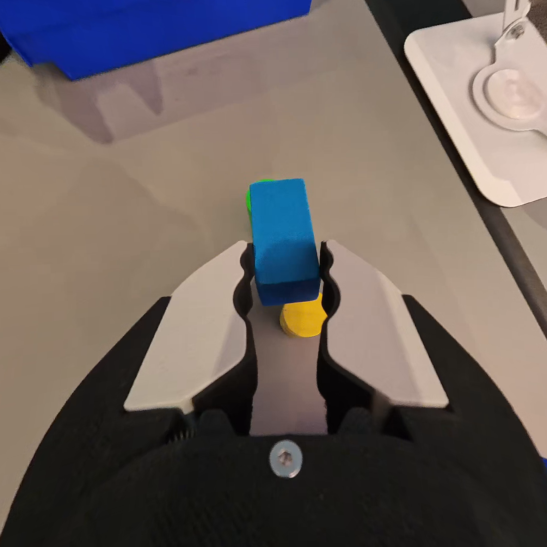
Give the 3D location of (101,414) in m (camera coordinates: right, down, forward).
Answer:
(-0.036, 0.030, 0.065)

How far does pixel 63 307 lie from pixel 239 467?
248 millimetres

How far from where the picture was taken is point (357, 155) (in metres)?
0.270

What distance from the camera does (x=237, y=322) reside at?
85 millimetres

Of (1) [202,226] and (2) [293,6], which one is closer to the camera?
(1) [202,226]

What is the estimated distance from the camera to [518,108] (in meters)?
0.269

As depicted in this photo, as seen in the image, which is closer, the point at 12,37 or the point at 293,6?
the point at 12,37

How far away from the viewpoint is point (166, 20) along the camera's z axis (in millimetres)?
263

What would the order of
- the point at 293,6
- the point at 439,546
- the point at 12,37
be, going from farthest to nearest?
the point at 293,6 > the point at 12,37 > the point at 439,546

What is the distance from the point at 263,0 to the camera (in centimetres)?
27.5

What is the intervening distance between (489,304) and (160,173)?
31.8 centimetres

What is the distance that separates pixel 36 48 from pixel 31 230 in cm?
15.6

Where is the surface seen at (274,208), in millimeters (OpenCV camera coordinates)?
(1, -34, 143)

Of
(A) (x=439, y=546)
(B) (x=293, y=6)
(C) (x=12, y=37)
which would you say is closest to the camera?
(A) (x=439, y=546)

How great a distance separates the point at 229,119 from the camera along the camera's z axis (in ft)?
0.915

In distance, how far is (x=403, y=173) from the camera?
0.266 meters

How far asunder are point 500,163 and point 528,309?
0.144 metres

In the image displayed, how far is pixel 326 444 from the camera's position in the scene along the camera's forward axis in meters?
0.053

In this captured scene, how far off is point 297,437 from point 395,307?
51mm

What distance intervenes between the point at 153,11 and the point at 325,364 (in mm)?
335

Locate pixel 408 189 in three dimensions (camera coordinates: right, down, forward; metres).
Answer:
(0.132, -0.082, 0.263)

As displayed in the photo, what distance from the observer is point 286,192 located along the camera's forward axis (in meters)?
0.147

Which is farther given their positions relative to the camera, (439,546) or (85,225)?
(85,225)
